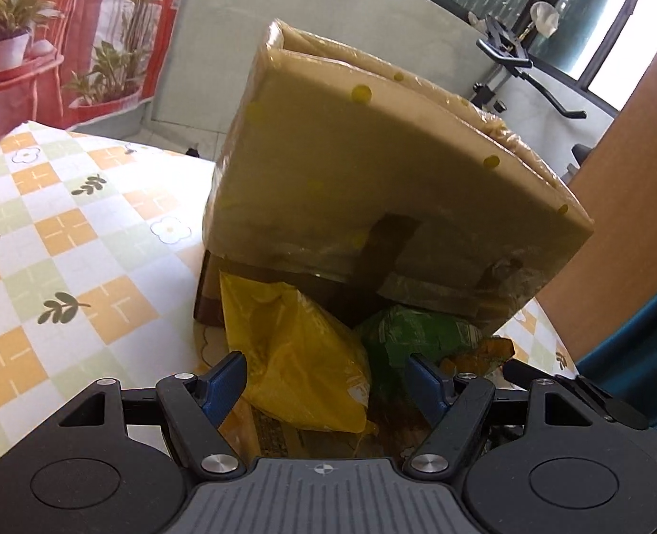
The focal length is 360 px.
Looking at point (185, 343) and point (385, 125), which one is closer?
point (385, 125)

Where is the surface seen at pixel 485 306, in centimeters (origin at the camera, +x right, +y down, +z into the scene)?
(12.3, 3.0, 26.1)

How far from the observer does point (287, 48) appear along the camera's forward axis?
229 mm

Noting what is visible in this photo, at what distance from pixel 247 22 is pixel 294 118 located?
1425mm

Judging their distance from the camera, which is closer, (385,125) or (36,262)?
(385,125)

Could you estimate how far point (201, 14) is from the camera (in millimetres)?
1092

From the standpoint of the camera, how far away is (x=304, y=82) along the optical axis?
0.139 meters

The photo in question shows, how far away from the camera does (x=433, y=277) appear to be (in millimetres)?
233

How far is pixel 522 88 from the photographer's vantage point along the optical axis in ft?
4.262

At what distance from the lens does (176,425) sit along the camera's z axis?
0.234 feet

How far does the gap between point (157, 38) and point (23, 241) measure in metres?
1.119

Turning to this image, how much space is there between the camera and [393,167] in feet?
0.565

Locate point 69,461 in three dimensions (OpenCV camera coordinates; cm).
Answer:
(-5.2, 3.9, 5.0)

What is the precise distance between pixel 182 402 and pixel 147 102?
1.456 meters

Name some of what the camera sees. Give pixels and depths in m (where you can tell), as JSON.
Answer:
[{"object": "green bag", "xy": [406, 333], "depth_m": 0.213}, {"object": "wooden panel", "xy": [640, 167]}, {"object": "yellow bag", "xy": [293, 348]}, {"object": "tall cardboard box", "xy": [378, 167], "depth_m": 0.172}]

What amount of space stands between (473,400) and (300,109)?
0.434ft

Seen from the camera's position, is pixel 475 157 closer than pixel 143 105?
Yes

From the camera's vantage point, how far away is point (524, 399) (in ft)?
0.279
